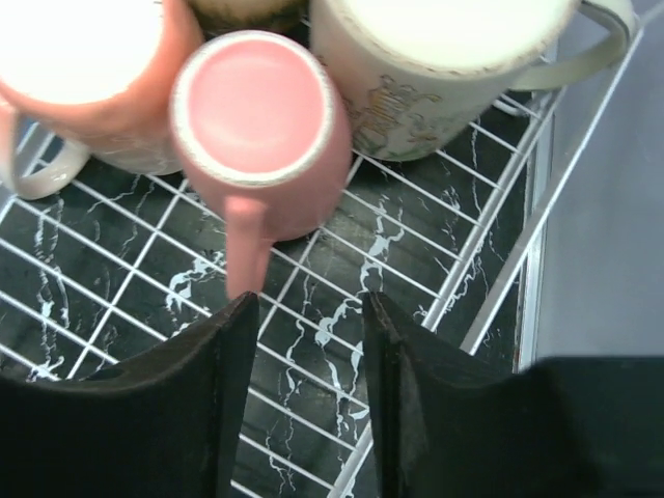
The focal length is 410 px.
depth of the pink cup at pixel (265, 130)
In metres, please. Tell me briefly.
It's about 0.143 m away.
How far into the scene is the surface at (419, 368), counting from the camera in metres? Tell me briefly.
Roughly 0.077 m.
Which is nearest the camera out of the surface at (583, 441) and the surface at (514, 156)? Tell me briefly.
The surface at (583, 441) is nearer the lens.
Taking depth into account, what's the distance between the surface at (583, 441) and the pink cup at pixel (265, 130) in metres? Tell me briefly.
Around 0.134 m, point to point.
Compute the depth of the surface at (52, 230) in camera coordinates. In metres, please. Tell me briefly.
Around 0.281 m.
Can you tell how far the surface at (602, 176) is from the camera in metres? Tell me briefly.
That's 0.283 m.
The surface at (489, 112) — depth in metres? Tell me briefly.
Depth: 0.305 m.
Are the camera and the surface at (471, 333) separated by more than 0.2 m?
Yes
